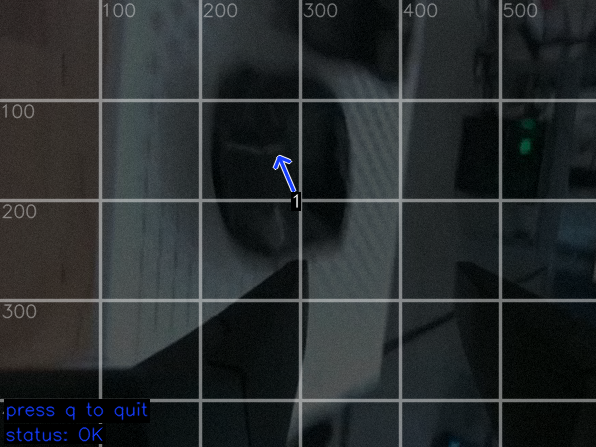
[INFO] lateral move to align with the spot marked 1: Left 4.1 centimetres.
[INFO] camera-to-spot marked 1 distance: 22.3 centimetres.
